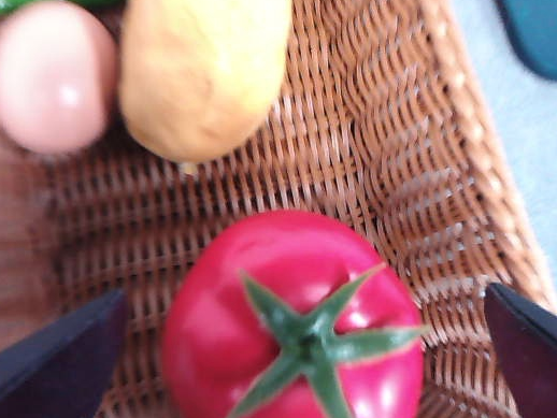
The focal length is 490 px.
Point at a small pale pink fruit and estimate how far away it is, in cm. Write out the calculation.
Position in the image: (52, 74)
Opposite edges: (51, 0), (51, 154)
Apparent size = 154 - 0 = 154 px
Physical size ≈ 5.6 cm
Depth = focal length × physical size / apparent size = 490 × 5.6 / 154 = 17.8 cm
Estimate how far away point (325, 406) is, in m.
0.13
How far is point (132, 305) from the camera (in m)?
0.19
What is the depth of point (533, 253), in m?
0.17
